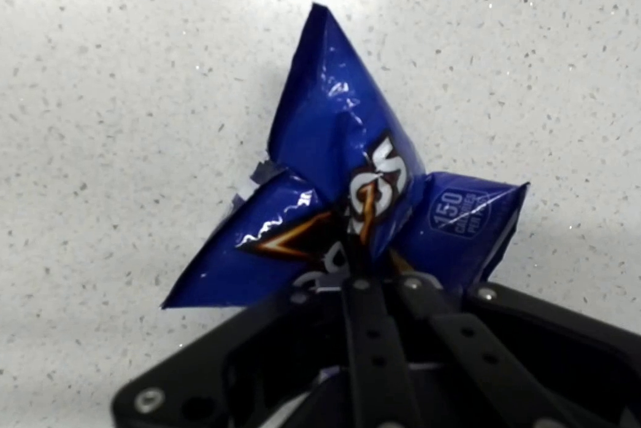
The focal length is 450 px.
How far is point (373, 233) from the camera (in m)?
0.146
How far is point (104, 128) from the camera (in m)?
0.189
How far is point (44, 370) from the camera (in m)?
0.209
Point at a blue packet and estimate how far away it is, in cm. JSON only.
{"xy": [449, 244], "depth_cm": 15.2}
